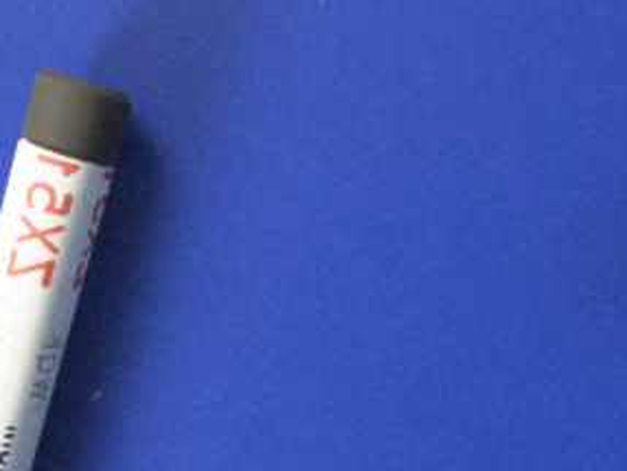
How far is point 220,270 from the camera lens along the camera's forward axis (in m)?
0.122

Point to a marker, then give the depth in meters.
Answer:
[14,351], 0.109 meters

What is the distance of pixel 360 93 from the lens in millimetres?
119

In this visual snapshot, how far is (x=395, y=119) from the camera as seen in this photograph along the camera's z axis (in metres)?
0.120

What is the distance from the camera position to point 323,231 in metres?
0.121

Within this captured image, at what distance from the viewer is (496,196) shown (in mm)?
121
